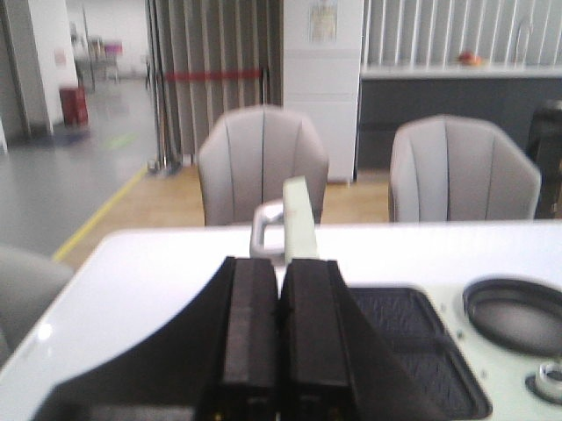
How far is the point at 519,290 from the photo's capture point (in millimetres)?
641

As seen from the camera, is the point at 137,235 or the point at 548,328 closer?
the point at 548,328

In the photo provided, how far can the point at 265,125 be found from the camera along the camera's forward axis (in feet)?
4.985

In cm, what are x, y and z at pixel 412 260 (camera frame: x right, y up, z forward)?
(25.5, -13.4, 84.8)

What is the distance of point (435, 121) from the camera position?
1.376m

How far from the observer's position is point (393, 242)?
921mm

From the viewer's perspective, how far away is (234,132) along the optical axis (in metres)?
1.527

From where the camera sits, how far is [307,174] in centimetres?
146.0

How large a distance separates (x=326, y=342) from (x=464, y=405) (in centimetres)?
46.1

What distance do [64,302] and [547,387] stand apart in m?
0.696

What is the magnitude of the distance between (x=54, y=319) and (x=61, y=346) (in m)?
0.071

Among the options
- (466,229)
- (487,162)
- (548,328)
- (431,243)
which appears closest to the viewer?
(548,328)

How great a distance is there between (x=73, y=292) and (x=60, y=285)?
54 millimetres

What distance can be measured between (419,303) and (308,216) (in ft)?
0.872

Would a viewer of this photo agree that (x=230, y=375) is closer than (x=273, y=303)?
Yes

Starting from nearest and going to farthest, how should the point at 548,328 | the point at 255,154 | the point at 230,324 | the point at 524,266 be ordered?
the point at 230,324, the point at 548,328, the point at 524,266, the point at 255,154

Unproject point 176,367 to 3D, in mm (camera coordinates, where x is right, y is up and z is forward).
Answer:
(-17, -29, 71)

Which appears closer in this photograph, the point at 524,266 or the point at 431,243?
the point at 524,266

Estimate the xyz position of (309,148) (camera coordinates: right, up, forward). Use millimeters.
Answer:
(94, 148, 1457)

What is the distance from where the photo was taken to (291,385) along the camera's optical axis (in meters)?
0.072

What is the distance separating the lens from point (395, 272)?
807 mm

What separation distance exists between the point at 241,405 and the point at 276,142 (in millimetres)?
1458

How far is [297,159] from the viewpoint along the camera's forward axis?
149.2cm
